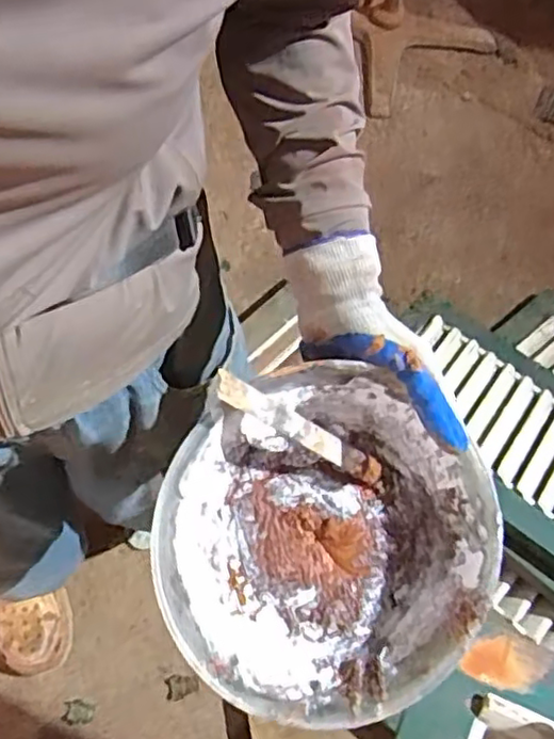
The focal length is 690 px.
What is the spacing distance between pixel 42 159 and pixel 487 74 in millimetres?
1659

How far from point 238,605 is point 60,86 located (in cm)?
34.0

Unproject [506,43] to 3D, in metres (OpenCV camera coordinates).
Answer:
(0.561, -0.796, 1.680)

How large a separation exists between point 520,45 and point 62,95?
1.739m

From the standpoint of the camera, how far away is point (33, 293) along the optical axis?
33.0 cm

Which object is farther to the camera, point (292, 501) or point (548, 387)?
point (548, 387)

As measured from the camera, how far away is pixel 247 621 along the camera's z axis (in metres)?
0.459

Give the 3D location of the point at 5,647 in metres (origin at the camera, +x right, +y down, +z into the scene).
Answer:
(-0.441, 0.453, 1.143)

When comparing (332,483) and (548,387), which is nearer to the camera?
(332,483)

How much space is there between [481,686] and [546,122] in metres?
1.403

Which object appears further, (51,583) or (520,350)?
(520,350)

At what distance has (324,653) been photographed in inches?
17.99

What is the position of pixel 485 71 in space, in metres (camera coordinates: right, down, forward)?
(0.505, -0.720, 1.669)

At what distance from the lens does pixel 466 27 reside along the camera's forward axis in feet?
5.558

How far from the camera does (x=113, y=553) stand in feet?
4.116

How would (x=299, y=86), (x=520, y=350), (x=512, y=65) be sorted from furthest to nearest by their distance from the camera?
(x=512, y=65), (x=520, y=350), (x=299, y=86)

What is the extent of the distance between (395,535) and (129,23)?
36.5 centimetres

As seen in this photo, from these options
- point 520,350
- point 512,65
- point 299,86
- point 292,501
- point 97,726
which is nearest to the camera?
point 299,86

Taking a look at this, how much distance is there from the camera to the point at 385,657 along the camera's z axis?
443mm

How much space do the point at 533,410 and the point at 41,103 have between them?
1155 millimetres

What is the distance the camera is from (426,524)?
18.84 inches

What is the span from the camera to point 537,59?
1650mm

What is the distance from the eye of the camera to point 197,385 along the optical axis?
58.6 cm
